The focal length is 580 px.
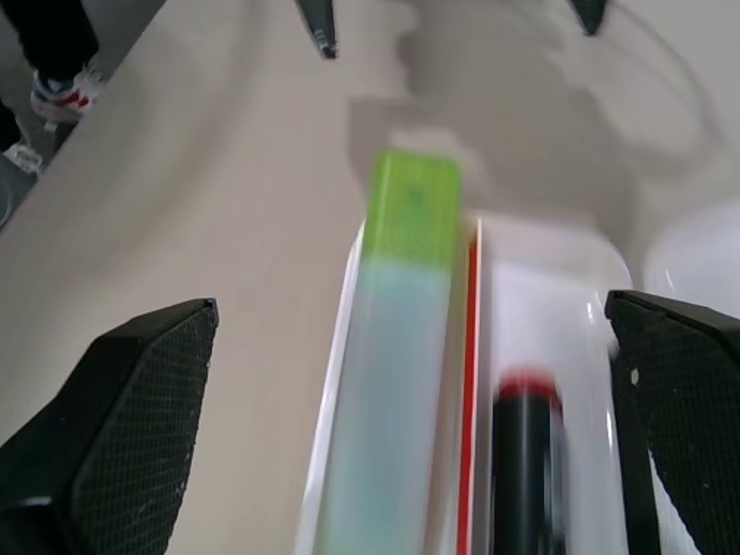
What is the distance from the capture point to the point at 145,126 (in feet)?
0.743

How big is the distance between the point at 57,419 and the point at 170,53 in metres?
0.225

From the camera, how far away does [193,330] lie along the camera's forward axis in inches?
3.61

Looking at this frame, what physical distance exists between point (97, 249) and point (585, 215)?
18.0cm

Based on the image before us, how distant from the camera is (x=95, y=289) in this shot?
18.9cm

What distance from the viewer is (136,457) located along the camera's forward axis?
0.068 metres

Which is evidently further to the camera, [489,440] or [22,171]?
[22,171]

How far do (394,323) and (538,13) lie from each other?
0.684 feet

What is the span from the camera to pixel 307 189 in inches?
8.58

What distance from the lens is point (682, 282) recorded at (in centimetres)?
18.4

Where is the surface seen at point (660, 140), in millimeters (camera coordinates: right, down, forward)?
(128, -61, 253)

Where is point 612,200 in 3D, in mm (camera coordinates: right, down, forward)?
(97, -31, 231)

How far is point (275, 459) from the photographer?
0.165 meters

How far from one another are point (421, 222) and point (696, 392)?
4.46 inches

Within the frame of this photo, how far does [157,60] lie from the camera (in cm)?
24.6

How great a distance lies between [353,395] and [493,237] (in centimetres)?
8.5

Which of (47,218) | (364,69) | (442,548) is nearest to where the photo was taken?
(442,548)

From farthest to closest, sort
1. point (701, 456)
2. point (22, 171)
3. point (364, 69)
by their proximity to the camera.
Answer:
point (22, 171)
point (364, 69)
point (701, 456)

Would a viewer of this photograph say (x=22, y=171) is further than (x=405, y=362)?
Yes

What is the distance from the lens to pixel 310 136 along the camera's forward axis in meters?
0.232

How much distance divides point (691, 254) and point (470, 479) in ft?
0.331

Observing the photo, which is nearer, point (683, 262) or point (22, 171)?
point (683, 262)

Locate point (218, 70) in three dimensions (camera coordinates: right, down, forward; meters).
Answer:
(-0.065, -0.089, 0.247)
